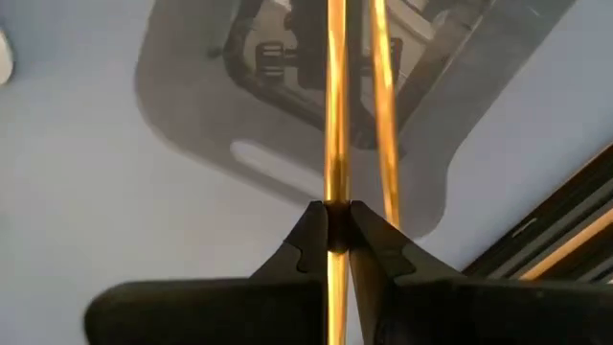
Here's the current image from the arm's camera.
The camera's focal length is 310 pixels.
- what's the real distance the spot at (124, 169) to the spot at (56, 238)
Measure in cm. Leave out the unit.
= 10.2
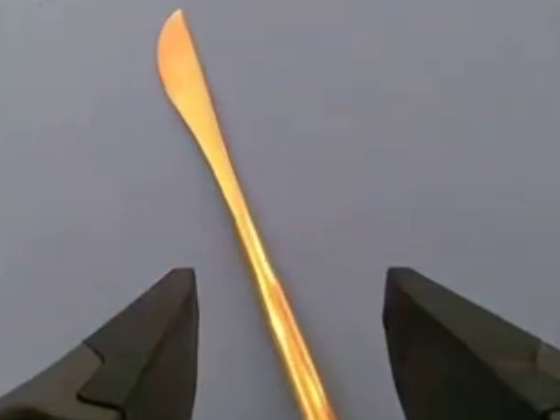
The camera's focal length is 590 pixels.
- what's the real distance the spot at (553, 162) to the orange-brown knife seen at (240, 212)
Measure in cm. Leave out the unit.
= 9.9
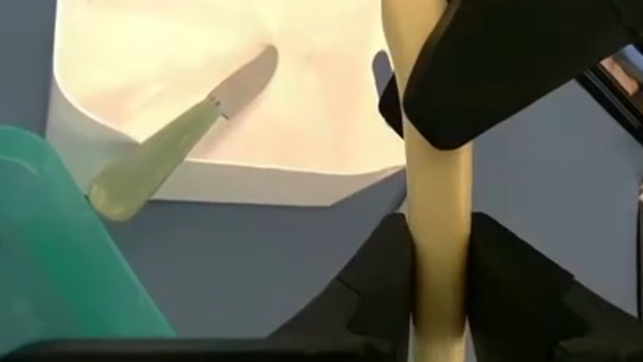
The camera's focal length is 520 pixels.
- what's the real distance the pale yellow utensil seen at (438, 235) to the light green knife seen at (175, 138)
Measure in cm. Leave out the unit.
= 17.0
